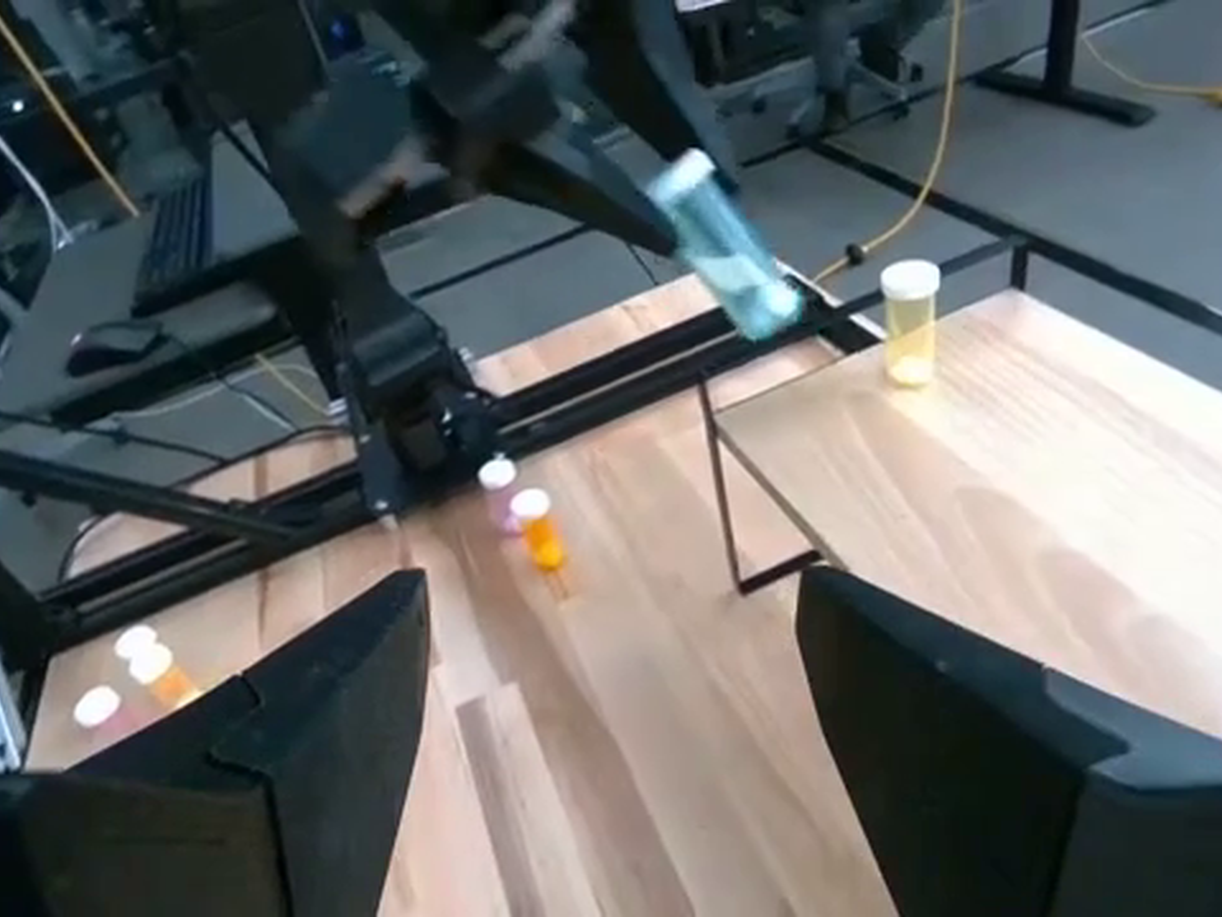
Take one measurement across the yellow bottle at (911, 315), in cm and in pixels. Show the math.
True size: about 6.6 cm
Opposite edges: (911, 261), (911, 385)
Size in the image = 385 - 261 = 124 px
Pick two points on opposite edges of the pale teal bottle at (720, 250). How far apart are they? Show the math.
True size: about 1.9 cm
Opposite edges: (692, 269), (751, 230)
Size in the image = sqrt((751 - 692)^2 + (269 - 230)^2) = 71 px
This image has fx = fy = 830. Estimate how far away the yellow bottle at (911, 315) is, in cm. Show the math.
Distance from the camera = focal length * true size / size in the image = 830 * 6.6 / 124 = 44.2 cm
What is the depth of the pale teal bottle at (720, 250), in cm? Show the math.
Distance from the camera = focal length * true size / size in the image = 830 * 1.9 / 71 = 22.2 cm
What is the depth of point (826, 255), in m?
2.509
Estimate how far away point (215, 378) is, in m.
0.990
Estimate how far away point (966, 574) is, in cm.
33.9
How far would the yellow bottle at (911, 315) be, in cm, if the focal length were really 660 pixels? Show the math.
Distance from the camera = focal length * true size / size in the image = 660 * 6.6 / 124 = 35.1 cm
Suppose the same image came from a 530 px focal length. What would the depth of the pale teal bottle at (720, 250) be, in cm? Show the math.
Distance from the camera = focal length * true size / size in the image = 530 * 1.9 / 71 = 14.2 cm
